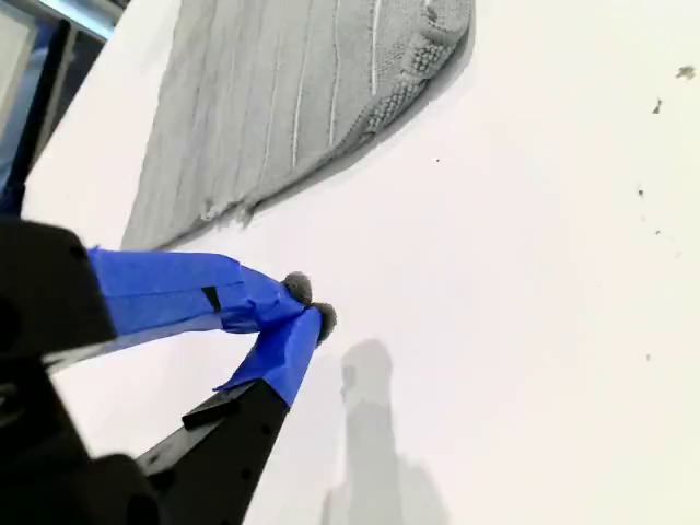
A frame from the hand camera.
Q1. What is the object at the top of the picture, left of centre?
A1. A grey ribbed cloth

Q2. Less than 50 centimetres from the camera: is that where the point at (356, 108) is?
A2. yes

Q3. What is the depth value of the towel @ (296, 98)?
A3. 24 centimetres

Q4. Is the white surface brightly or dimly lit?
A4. Brightly lit

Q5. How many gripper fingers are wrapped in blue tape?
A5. Two

